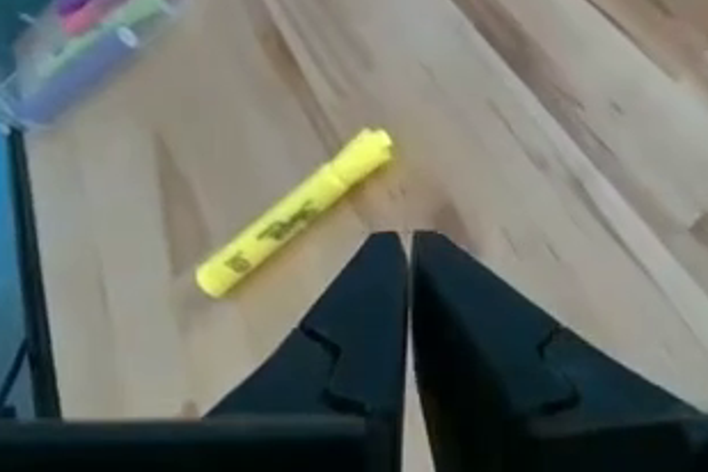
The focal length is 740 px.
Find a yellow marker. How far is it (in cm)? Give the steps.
Pixel: (365, 154)
Endpoints: (202, 286), (387, 136)
Span in the image = √((387 - 202)² + (286 - 136)²) = 238 px
Actual span ≈ 12.2 cm
Distance = focal length × actual span / span in the image = 740 × 12.2 / 238 = 37.9 cm
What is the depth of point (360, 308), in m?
0.078
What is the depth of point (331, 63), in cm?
41.2
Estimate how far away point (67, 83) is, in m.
0.553
